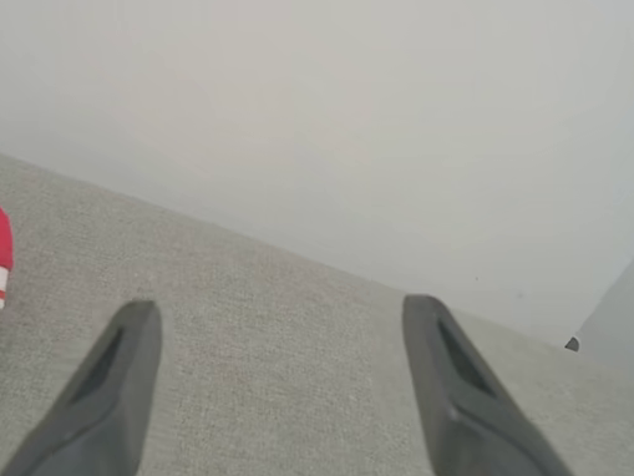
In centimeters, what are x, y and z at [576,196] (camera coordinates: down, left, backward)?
(-4.8, -29.0, -69.9)

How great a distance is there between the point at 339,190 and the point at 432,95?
13.7 centimetres

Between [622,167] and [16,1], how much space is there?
64.1 cm

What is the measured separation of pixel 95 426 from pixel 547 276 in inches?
29.17

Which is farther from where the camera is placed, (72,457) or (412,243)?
(412,243)

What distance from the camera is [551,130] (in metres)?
0.655

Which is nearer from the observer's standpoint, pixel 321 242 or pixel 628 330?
pixel 321 242

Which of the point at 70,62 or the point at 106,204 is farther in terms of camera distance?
the point at 70,62

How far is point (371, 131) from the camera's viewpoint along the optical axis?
0.632m

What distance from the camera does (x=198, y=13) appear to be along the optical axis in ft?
1.809

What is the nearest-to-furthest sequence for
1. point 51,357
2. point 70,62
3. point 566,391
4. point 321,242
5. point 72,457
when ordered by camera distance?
point 72,457
point 51,357
point 566,391
point 70,62
point 321,242

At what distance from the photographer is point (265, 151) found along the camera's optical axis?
0.627 m

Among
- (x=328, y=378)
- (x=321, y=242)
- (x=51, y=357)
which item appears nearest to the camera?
(x=51, y=357)

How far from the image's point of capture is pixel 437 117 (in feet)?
2.073

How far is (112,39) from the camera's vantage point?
1.815 feet

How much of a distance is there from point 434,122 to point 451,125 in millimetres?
19

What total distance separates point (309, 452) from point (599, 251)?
57.5cm

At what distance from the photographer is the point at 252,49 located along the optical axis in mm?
574

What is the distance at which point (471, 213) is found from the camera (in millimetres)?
694

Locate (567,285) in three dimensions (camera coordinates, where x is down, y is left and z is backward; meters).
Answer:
(0.058, -0.303, -0.762)

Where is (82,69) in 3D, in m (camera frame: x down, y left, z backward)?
(-0.160, 0.222, -0.563)

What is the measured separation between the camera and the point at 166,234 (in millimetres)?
403

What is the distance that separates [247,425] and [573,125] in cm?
52.2
